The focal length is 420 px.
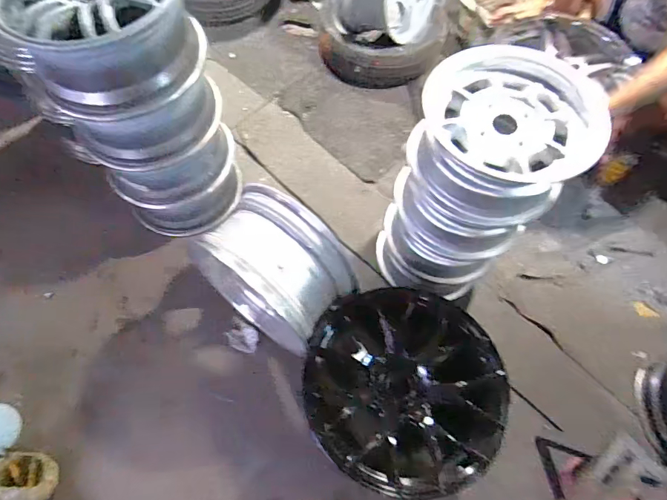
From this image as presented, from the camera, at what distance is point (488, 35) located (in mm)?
1545

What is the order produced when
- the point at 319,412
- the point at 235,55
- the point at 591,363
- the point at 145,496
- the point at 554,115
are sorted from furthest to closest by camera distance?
the point at 235,55 → the point at 591,363 → the point at 145,496 → the point at 319,412 → the point at 554,115

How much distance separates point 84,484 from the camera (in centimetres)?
115.5

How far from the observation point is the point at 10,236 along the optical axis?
1.371 meters

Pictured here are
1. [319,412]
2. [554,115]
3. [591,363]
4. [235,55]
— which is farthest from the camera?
[235,55]

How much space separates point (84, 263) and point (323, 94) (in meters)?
1.127

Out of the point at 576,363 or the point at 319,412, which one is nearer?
the point at 319,412

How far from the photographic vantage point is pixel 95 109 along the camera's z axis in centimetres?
104.2

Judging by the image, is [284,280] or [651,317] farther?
[651,317]

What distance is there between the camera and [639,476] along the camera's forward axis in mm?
910

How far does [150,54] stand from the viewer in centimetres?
92.5

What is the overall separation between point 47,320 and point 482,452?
136.3cm

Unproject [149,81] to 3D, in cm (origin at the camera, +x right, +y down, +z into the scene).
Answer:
(-44.6, -40.3, 99.7)

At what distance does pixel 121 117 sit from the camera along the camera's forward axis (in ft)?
3.561

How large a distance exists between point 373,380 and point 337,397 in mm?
109

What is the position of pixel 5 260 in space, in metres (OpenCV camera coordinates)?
(-1.122, 0.038, 1.359)

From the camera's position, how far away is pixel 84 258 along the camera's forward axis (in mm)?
1424

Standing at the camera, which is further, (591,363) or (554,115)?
(591,363)

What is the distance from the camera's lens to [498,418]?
102.8cm

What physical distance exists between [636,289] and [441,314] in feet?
2.222

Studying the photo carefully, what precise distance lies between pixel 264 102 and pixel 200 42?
2.320 ft

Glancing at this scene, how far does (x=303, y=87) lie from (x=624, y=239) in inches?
50.39

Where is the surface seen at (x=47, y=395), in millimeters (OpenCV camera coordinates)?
(-890, 450, 1228)
